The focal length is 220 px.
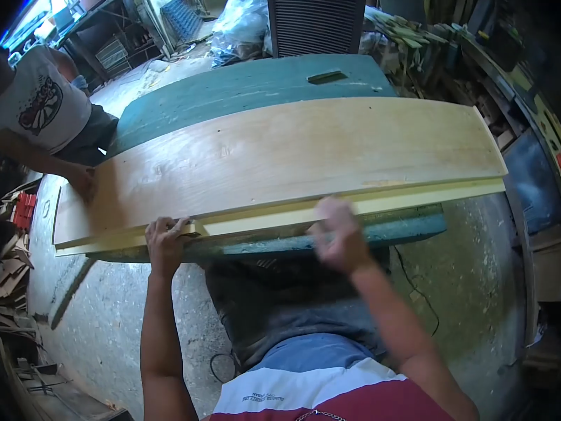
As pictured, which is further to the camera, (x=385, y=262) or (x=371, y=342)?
(x=385, y=262)

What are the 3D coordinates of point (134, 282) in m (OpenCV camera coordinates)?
(-1.038, 0.498, 1.204)

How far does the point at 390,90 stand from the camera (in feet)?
2.13

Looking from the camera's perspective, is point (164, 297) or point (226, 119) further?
point (226, 119)

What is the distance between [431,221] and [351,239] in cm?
29.1

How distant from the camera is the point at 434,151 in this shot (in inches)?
18.71

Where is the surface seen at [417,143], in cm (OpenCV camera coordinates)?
(37.7, -19.0, 48.7)

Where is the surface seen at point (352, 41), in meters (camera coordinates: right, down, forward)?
(0.435, -1.035, 0.958)

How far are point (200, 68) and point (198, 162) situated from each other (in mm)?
2080

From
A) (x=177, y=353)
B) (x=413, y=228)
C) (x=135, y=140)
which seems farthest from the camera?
(x=135, y=140)

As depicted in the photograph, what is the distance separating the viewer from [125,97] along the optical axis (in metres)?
1.69

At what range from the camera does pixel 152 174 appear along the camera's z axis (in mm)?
552

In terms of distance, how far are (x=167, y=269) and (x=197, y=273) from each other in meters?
0.83

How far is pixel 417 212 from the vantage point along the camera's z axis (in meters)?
0.49

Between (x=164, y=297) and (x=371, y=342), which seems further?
(x=371, y=342)

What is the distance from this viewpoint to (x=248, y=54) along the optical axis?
1.78 metres

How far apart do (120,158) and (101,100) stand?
259.5 cm

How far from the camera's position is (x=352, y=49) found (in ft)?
3.37

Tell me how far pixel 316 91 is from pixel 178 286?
1.24 meters

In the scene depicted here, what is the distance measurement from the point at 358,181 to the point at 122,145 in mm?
907

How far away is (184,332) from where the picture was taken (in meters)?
1.05

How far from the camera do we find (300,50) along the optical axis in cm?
130.4

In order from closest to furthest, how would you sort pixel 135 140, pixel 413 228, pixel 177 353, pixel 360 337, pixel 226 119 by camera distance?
pixel 177 353
pixel 360 337
pixel 413 228
pixel 226 119
pixel 135 140
